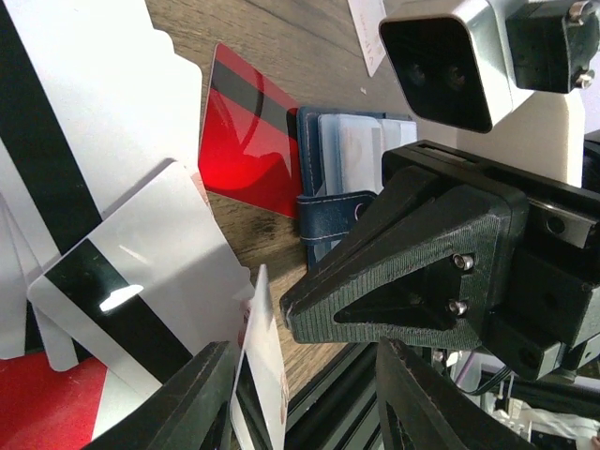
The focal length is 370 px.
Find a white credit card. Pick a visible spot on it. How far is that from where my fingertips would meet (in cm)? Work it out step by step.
Where the fingertips would meet: at (306, 362), depth ~ 9.5 cm
White credit card: at (146, 291), depth ~ 10.7 cm
Forward = object depth - fingertip depth = 10.7 - 9.5 = 1.2 cm
Right of the fingertips ~ -4.7 cm
Down from the fingertips ~ -1.6 cm
Distance = sqrt(forward**2 + right**2 + down**2) = sqrt(1.2**2 + (-4.7)**2 + (-1.6)**2) = 5.1 cm
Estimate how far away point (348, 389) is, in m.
0.24
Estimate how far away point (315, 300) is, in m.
0.12
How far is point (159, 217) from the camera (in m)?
0.11
